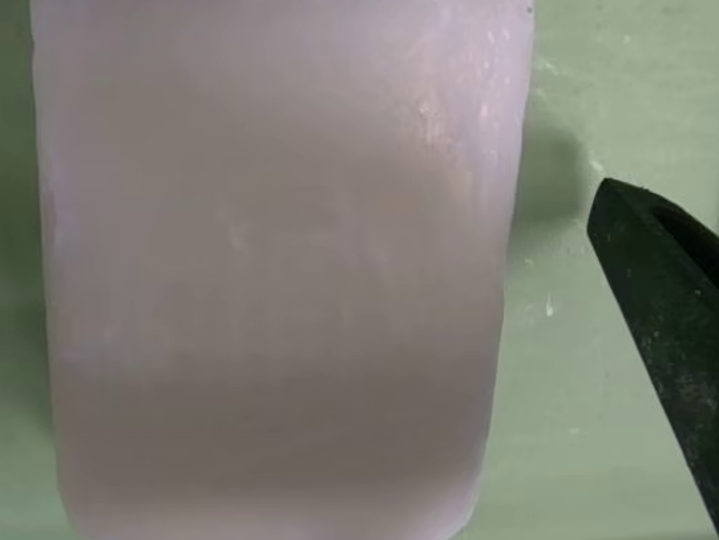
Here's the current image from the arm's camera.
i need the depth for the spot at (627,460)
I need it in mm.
160 millimetres.
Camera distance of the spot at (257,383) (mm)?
107 millimetres.
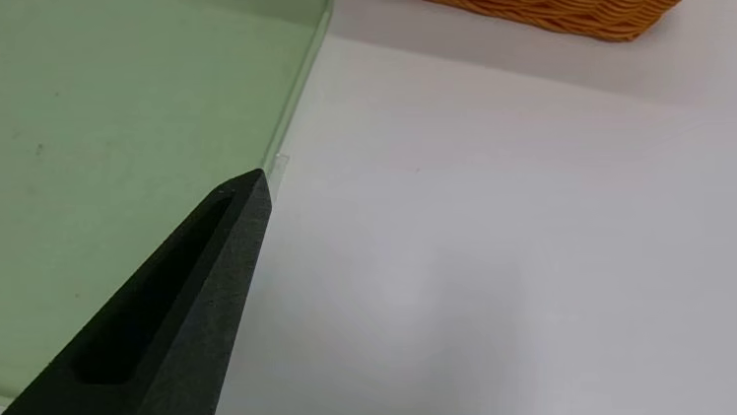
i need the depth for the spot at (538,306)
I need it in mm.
282 millimetres.
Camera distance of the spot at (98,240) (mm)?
297 millimetres.
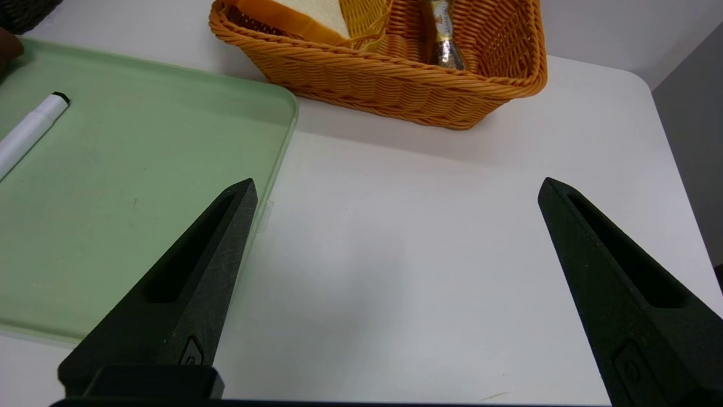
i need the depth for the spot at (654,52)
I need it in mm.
452 millimetres.
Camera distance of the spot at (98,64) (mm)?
386 millimetres.
